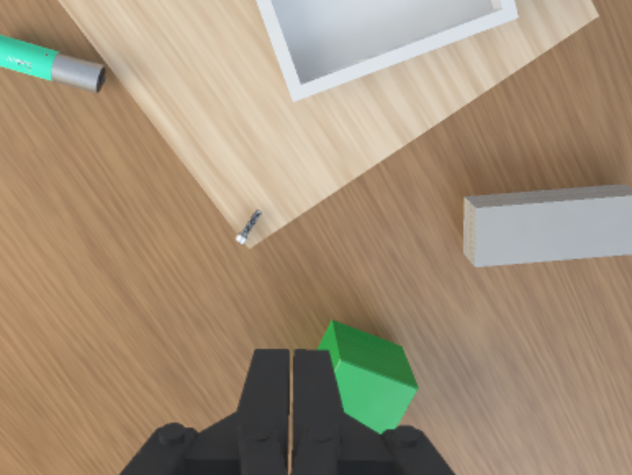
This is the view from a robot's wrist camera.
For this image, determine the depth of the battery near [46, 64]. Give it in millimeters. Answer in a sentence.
Looking through the camera, the battery near [46, 64] is about 297 millimeters away.
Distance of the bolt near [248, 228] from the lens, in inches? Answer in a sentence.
The estimated depth of the bolt near [248, 228] from the camera is 13.4 inches.
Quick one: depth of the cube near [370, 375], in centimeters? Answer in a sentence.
Looking through the camera, the cube near [370, 375] is about 33.0 centimeters away.
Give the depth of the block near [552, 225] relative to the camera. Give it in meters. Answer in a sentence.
The depth of the block near [552, 225] is 0.335 meters.
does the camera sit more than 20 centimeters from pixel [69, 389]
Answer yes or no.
yes
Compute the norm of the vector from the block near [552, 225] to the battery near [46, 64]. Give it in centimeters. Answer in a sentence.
A straight line from the block near [552, 225] to the battery near [46, 64] would be 26.2 centimeters long.
